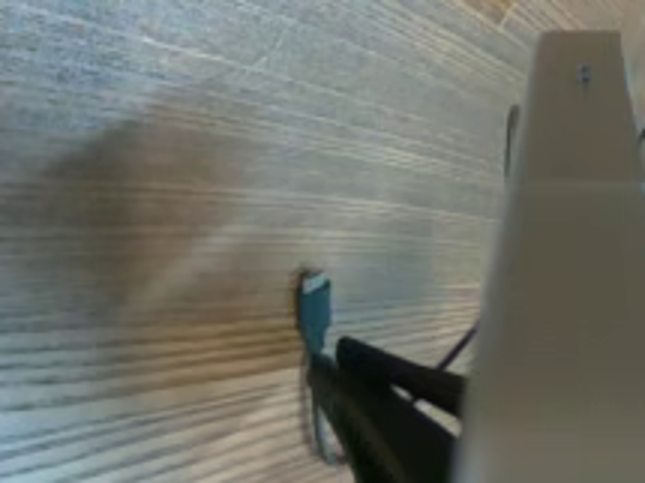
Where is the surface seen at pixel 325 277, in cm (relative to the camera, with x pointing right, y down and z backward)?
(0.2, 1.3, -35.2)

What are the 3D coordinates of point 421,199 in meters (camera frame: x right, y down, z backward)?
(0.039, -0.016, -0.379)

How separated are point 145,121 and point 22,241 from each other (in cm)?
3.8

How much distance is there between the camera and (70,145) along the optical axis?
0.754 feet

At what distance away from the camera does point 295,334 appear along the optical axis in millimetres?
358

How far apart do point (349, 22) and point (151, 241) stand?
81 millimetres

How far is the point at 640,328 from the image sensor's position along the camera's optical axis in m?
0.071

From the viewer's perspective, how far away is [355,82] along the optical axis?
301 mm

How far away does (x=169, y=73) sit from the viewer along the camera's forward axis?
24.0 centimetres

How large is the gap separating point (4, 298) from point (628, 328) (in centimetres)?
19.2

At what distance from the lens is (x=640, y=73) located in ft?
1.678

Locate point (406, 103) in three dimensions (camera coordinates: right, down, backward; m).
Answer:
(0.029, -0.046, -0.331)

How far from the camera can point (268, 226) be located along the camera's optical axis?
1.007 ft

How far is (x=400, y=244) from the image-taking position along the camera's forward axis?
385mm

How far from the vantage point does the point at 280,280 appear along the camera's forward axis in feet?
1.082

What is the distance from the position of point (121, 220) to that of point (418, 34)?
0.114 meters
